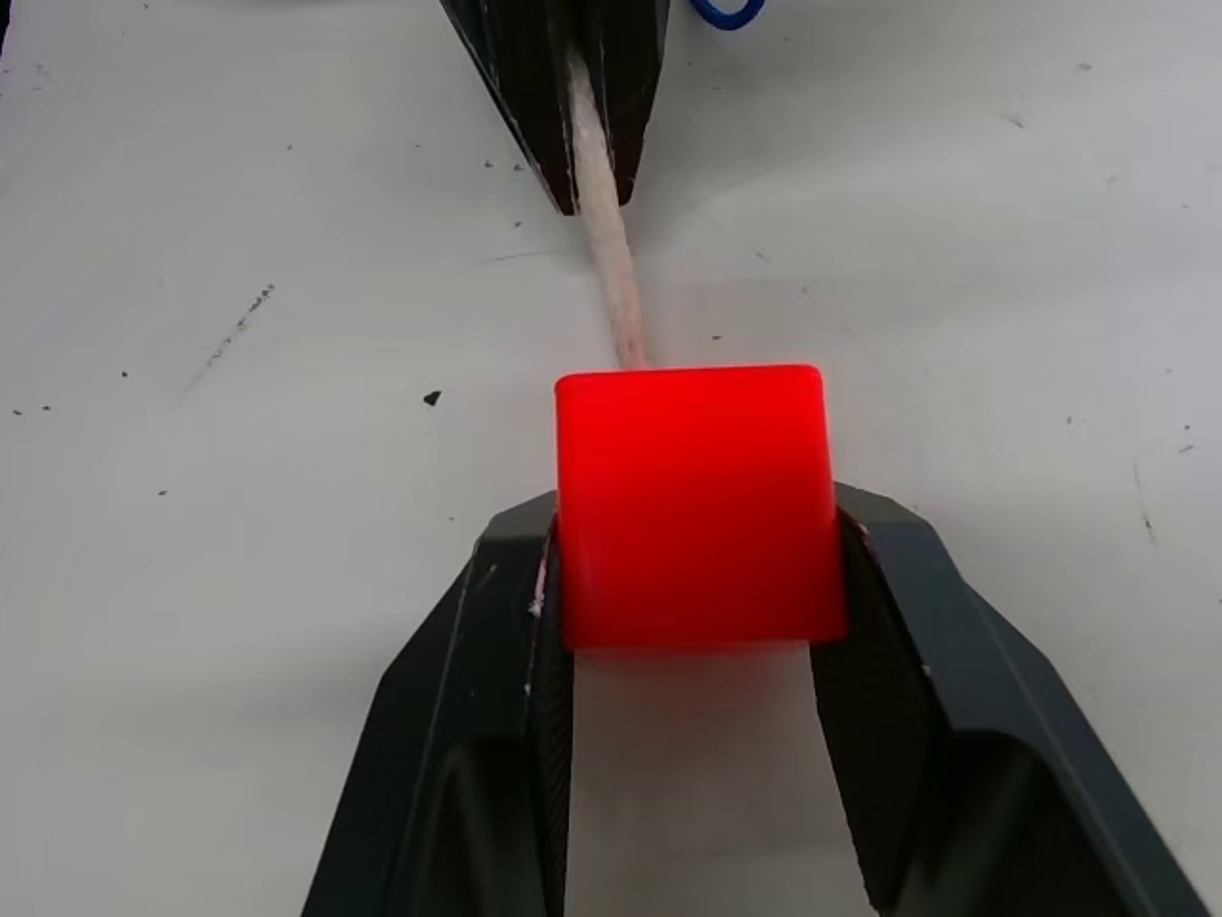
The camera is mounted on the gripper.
**Planning a pinch grasp on the red block at <697, 501>: how wide is it?**
0.029 meters.

**Depth to the red block at <697, 501>, please.**
0.077 meters.

